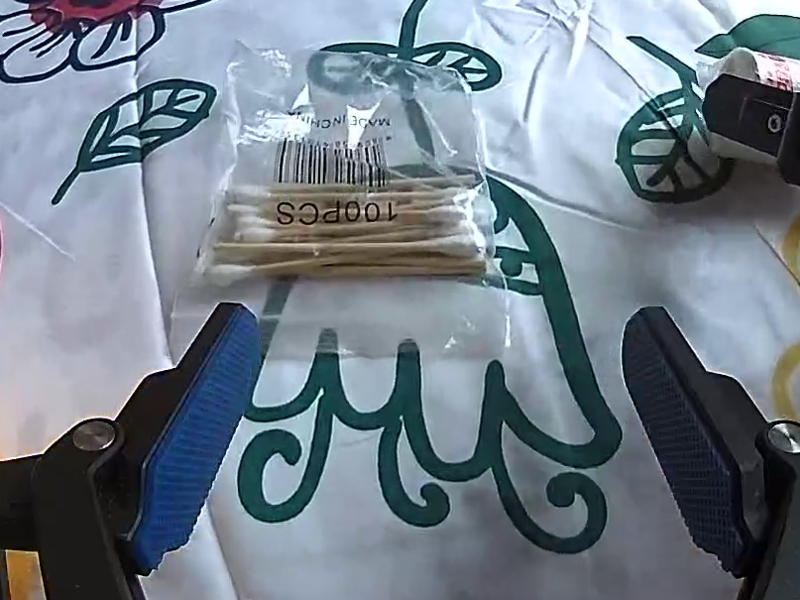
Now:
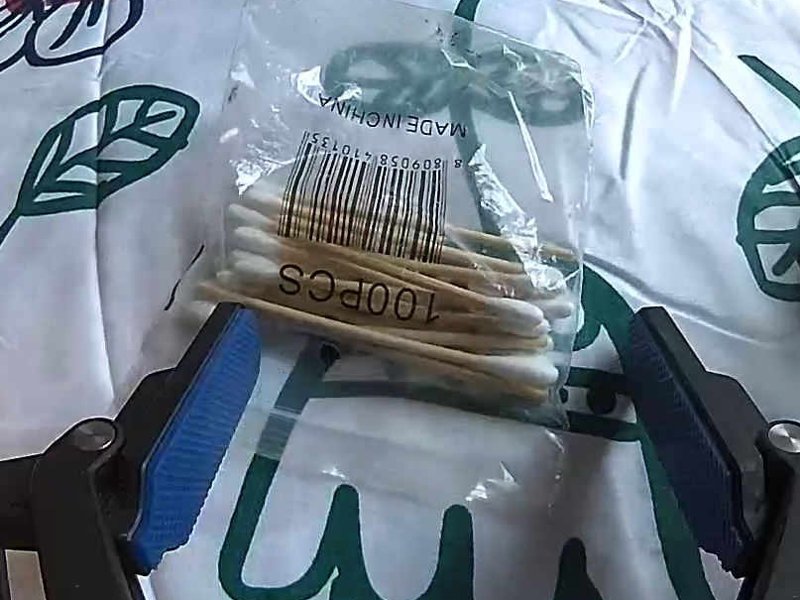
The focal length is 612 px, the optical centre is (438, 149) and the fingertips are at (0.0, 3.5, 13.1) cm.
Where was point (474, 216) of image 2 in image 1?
[415, 151]
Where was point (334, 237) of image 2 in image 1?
[314, 180]
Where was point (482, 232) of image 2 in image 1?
[421, 162]
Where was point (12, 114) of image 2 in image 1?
[66, 104]
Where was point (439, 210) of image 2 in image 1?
[389, 152]
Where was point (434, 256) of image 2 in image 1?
[387, 183]
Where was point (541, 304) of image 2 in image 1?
[468, 211]
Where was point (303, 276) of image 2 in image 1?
[294, 209]
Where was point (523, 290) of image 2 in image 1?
[453, 201]
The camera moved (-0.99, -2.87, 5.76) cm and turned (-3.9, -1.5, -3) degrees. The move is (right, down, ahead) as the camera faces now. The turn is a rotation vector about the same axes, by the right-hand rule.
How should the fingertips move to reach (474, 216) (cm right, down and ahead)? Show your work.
Same point in image 1: (415, 151)
Lens distortion: small
Without the rotation = (415, 151) rotated by (3.9, 1.5, 3) degrees = (432, 109)
Shift in y = 109 − 216 = -107 px
Pixels from centre = 109 − 149 = -40 px
Depth = (focal length × move down − pixels from centre × move ahead) ÷ shift = (612 × (-2.87) − (-40) × 5.76) ÷ (-107) = (-1756.44 − (-230.4)) ÷ (-107) = -1526.04 ÷ (-107) = 14.3 cm
Right of the camera = (x − centre x) × depth ÷ focal length = (474 − 438) × 14.3 ÷ 612 = 0.8 cm
Down from the camera = (y − centre y) × depth ÷ focal length = (216 − 149) × 14.3 ÷ 612 = 1.6 cm
From the fingertips = (right, down, depth) − fingertips = (0.8, 1.6, 14.3) − (0.0, 3.5, 13.1) = (0.8, -1.9, 1.2) cm
Would the fingertips close on that exact spot? no
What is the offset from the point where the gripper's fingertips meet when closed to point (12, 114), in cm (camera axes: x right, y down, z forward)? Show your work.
Same point in image 1: (66, 104)
Lens distortion: too large to triangulate
Depth by eye ≈ 15.6 cm
Right of the camera ≈ -13.2 cm
Down from the camera ≈ -1.1 cm
From the fingertips = (right, down, depth) − fingertips = (-13.2, -1.1, 15.6) − (0.0, 3.5, 13.1) = (-13.2, -4.6, 2.5) cm
Would the fingertips close on that exact spot? no
